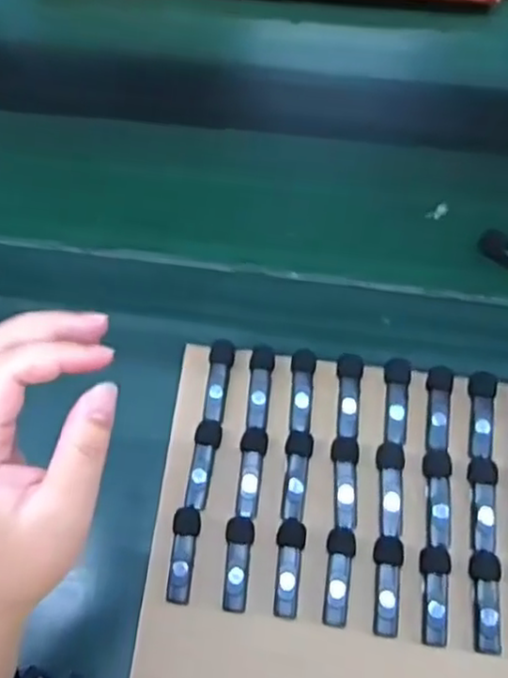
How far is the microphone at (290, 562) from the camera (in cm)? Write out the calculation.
Opposite edges: (293, 517), (282, 617)
True size parallel to the image plane ≈ 6.9 cm
Apparent size = √((293 − 282)² + (617 − 517)²) = 101 px
Focal length ≈ 690 px
Distance from the camera = focal length × true size / apparent size = 690 × 6.9 / 101 = 47.1 cm
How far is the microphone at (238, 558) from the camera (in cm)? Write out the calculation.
Opposite edges: (240, 516), (236, 612)
True size parallel to the image plane ≈ 6.7 cm
Apparent size = √((240 − 236)² + (612 − 516)²) = 96 px
Distance from the camera = focal length × true size / apparent size = 690 × 6.7 / 96 = 48.2 cm
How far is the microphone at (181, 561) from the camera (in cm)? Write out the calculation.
Opposite edges: (188, 506), (176, 604)
True size parallel to the image plane ≈ 6.9 cm
Apparent size = √((188 − 176)² + (604 − 506)²) = 99 px
Distance from the camera = focal length × true size / apparent size = 690 × 6.9 / 99 = 48.1 cm
